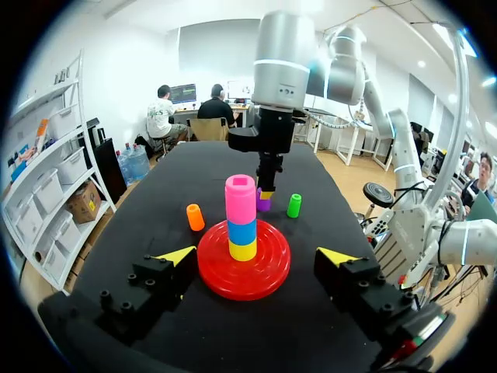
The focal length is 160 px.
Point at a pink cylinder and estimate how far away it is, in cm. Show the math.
Position in the image: (241, 186)
Endpoints: (240, 174), (240, 224)
Size in the image = 224 - 174 = 50 px
Physical size ≈ 6.3 cm
Depth = focal length * physical size / size in the image = 160 * 6.3 / 50 = 20.2 cm
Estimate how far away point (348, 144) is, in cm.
283.3
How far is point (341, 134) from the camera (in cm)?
273.9
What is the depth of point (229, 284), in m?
0.218
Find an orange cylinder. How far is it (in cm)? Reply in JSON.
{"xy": [196, 219], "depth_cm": 31.6}
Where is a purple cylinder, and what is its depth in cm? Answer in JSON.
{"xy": [262, 205], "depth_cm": 38.3}
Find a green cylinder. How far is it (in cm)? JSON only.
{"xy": [296, 200], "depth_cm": 35.0}
